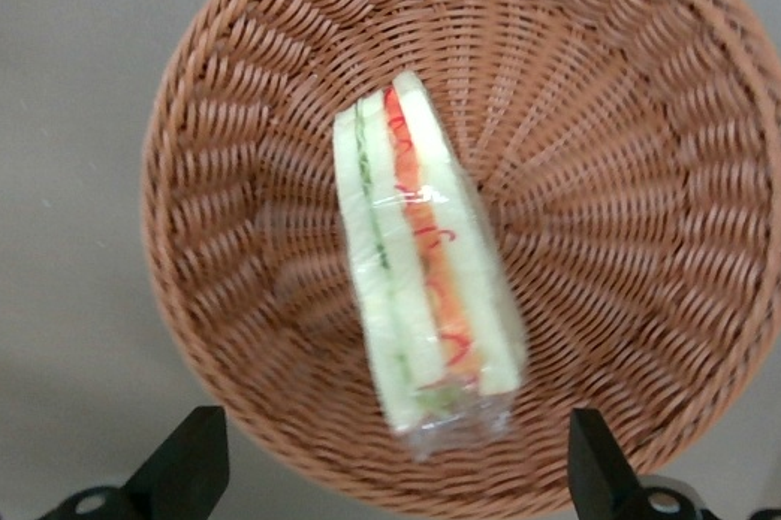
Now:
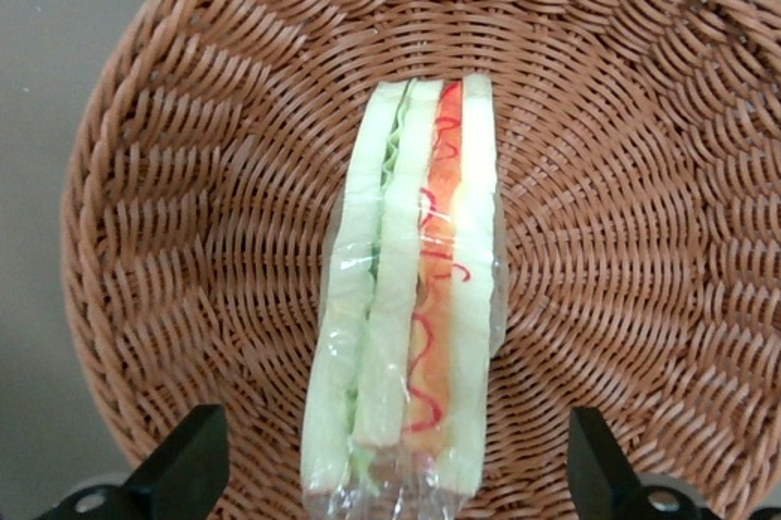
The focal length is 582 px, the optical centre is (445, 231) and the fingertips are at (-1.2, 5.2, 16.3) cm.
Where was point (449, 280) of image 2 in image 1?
[440, 244]
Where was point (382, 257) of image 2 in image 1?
[386, 251]
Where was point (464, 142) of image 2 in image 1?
[412, 133]
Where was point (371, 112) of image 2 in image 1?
[338, 142]
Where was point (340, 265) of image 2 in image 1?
[359, 270]
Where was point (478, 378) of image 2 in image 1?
[485, 307]
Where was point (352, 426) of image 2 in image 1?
[409, 378]
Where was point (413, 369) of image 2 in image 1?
[437, 321]
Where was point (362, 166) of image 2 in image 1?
[347, 188]
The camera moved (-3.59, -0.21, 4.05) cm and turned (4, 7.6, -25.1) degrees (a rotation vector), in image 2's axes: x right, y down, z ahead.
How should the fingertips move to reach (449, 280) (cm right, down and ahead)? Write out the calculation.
In image 1: (440, 244)
Lens distortion: small
Without the rotation = (440, 244) rotated by (-4, -7.6, 25.1) degrees = (351, 264)
Shift in x = 351 - 449 = -98 px
Pixels from centre = 351 - 445 = -94 px
Depth = (focal length * move right - pixels from centre * move ahead) / shift = (582 * (-3.59) - (-94) * 4.05) / (-98) = (-2089.38 - (-380.7)) / (-98) = -1708.68 / (-98) = 17.4 cm
Right of the camera = (x - centre x) * depth / focal length = (449 - 445) * 17.4 / 582 = 0.1 cm
Down from the camera = (y - centre y) * depth / focal length = (280 - 231) * 17.4 / 582 = 1.5 cm
From the fingertips = (right, down, depth) - fingertips = (0.1, 1.5, 17.4) - (-1.2, 5.2, 16.3) = (1.3, -3.7, 1.1) cm
Would closing now pinch that exact spot? no
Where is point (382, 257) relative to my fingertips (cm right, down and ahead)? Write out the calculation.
In image 1: (386, 251)
Lens distortion: small
Without the rotation = (386, 251) rotated by (-4, -7.6, 25.1) degrees = (297, 247)
Shift in x = 297 - 382 = -85 px
Pixels from centre = 297 - 445 = -148 px
Depth = (focal length * move right - pixels from centre * move ahead) / shift = (582 * (-3.59) - (-148) * 4.05) / (-85) = (-2089.38 - (-599.4)) / (-85) = -1489.98 / (-85) = 17.5 cm
Right of the camera = (x - centre x) * depth / focal length = (382 - 445) * 17.5 / 582 = -1.9 cm
Down from the camera = (y - centre y) * depth / focal length = (257 - 231) * 17.5 / 582 = 0.8 cm
From the fingertips = (right, down, depth) - fingertips = (-1.9, 0.8, 17.5) - (-1.2, 5.2, 16.3) = (-0.7, -4.4, 1.2) cm
Would closing now pinch that exact spot? no
